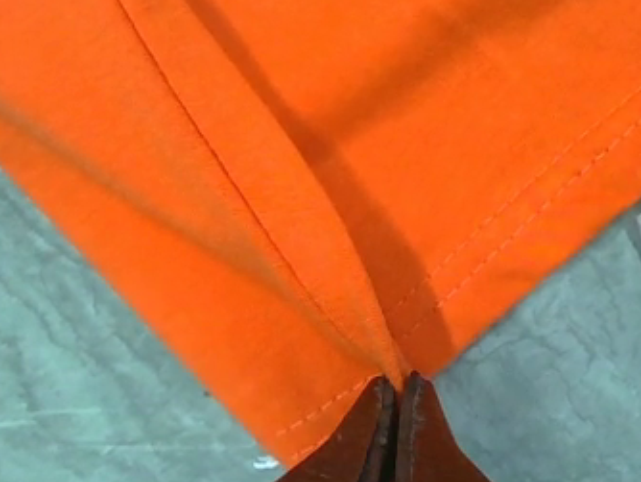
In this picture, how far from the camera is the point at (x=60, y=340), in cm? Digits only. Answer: 16.8
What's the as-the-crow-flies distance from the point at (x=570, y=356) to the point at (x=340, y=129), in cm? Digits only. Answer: 7.3
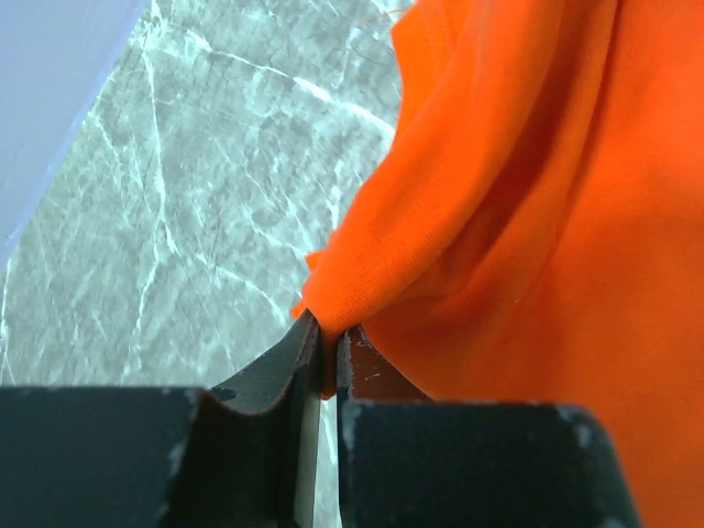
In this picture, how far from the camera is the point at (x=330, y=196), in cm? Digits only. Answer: 25.0
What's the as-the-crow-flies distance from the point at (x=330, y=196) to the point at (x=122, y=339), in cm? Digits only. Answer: 19.5
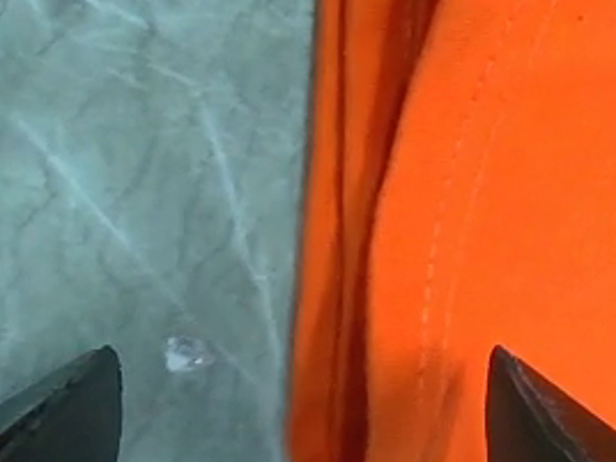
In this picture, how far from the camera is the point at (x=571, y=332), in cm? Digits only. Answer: 17.1
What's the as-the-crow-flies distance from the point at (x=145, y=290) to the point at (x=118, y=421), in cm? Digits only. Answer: 2.3
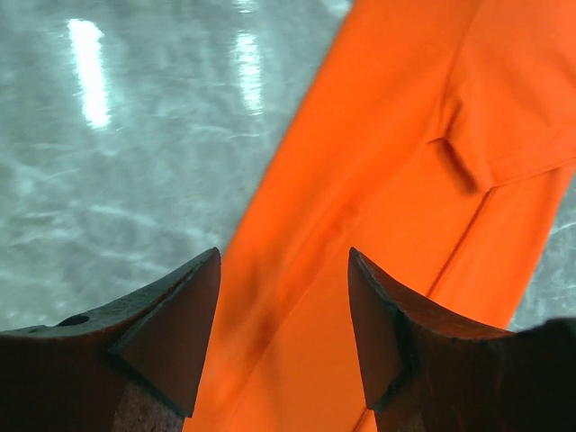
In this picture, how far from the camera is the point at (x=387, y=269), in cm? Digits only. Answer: 28.0
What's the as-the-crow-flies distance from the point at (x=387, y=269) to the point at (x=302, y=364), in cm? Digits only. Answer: 10.1
